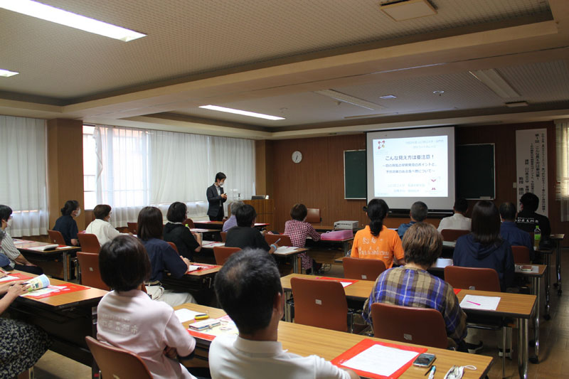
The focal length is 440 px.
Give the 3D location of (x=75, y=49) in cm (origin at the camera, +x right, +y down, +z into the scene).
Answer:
(-210, -141, 439)

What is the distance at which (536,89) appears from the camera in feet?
22.1

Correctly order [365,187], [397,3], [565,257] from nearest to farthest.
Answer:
1. [397,3]
2. [565,257]
3. [365,187]

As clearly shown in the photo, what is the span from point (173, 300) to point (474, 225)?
2.42 metres

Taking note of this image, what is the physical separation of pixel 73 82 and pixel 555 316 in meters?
6.39

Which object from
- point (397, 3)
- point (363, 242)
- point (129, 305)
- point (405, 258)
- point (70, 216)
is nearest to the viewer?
point (129, 305)

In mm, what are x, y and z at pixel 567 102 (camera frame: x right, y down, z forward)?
(5106, -1580, 7902)

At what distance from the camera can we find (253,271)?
1243 millimetres

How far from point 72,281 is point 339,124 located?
254 inches

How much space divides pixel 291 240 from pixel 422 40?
108 inches

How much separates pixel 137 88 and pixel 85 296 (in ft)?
13.1

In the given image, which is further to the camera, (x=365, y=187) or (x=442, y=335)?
(x=365, y=187)

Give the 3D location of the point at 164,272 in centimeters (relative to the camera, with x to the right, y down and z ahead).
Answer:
(-98, 68, 357)

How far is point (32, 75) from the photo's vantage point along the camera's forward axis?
5410 mm

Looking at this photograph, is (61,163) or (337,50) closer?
(337,50)

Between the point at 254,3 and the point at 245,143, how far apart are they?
26.6 ft

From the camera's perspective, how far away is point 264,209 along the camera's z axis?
10055mm

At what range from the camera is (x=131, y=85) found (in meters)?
6.07

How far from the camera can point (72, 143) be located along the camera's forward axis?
7.51 m

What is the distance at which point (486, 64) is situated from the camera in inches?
169

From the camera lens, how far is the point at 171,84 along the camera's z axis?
222 inches

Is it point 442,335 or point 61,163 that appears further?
point 61,163

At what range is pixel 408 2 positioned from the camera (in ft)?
10.9
